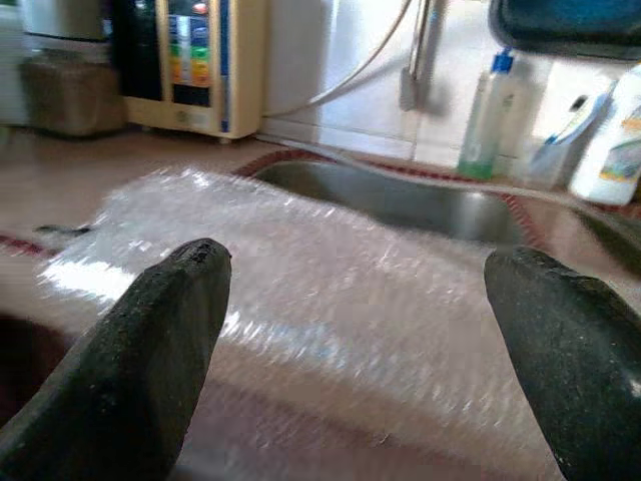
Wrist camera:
Is the spot at pixel (548,124) or is the spot at pixel (53,251) the farther one from the camera? spot at pixel (548,124)
How far is the spot at pixel (512,179) from the spot at pixel (295,447)? (in centimeters) Digits only. 60.3
Checking: how far is the spot at pixel (502,112) from my camera right now? (in centimeters) Digits only. 66.1
Guess how far the spot at pixel (19,282) is from the lens. (in centimeters) Digits only. 33.5
the spot at pixel (512,179) vs the spot at pixel (295,447), which is further away spot at pixel (512,179)
Q: distance between the spot at pixel (189,205) and the spot at pixel (53,251)? (in centimeters) Digits only. 12.0
How far from the camera would you say the spot at pixel (189,205) is? (in centimeters) Digits only. 38.3
